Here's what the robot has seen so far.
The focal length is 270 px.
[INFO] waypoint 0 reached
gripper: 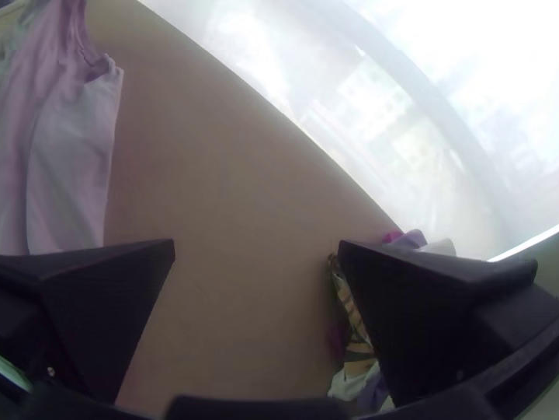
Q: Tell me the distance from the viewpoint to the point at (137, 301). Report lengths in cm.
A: 7.1 cm
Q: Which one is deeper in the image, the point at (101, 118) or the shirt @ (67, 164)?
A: the point at (101, 118)
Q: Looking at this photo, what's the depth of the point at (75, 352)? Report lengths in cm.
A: 4.1 cm
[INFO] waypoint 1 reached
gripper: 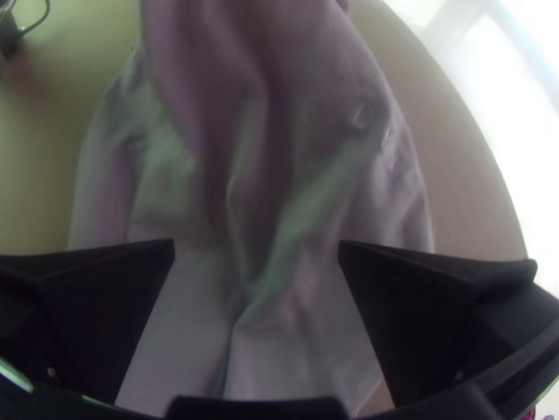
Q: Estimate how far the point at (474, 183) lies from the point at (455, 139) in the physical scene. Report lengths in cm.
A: 6.6 cm
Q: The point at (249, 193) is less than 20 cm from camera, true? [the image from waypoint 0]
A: no
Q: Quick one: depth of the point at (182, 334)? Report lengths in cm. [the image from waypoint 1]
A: 15.1 cm
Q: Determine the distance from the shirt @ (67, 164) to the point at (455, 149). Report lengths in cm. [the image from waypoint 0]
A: 78.1 cm
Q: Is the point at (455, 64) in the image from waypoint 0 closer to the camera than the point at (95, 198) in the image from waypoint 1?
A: no
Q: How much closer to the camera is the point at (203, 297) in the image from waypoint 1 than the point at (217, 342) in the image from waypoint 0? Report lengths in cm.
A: 15.8 cm
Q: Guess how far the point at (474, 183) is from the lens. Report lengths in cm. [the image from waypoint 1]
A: 28.3 cm
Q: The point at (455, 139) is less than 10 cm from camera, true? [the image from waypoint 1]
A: no
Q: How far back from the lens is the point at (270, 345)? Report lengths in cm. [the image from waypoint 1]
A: 14.0 cm
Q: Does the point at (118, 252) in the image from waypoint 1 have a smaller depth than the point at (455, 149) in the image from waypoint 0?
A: yes
